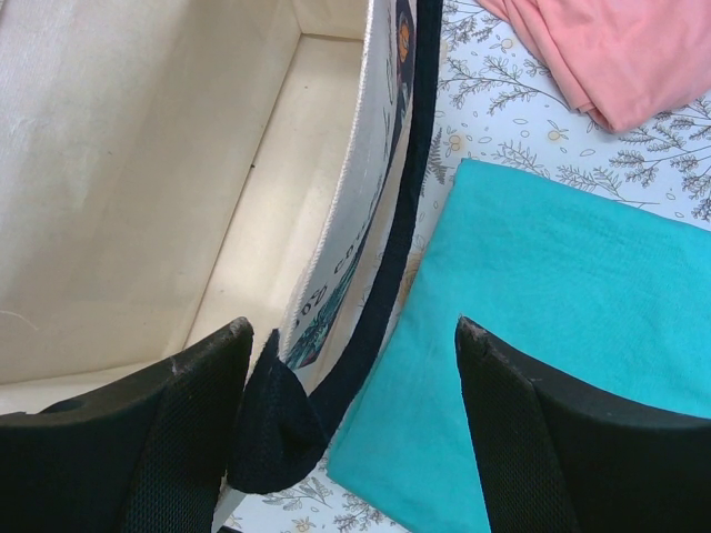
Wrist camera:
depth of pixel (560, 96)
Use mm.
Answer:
Estimated at 352 millimeters.
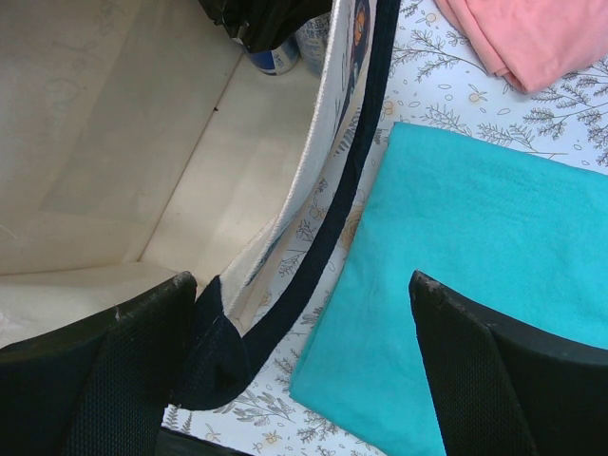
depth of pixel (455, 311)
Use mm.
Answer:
Estimated at 101 millimeters.
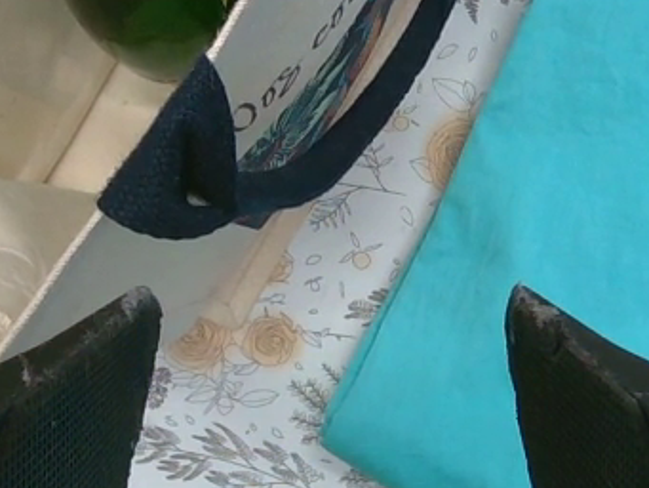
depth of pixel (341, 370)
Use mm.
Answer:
Estimated at 397 millimeters.
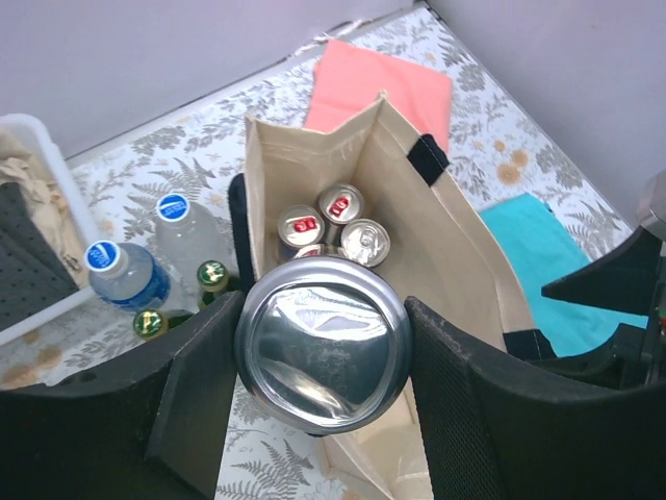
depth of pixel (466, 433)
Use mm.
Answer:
Estimated at 83 millimeters.
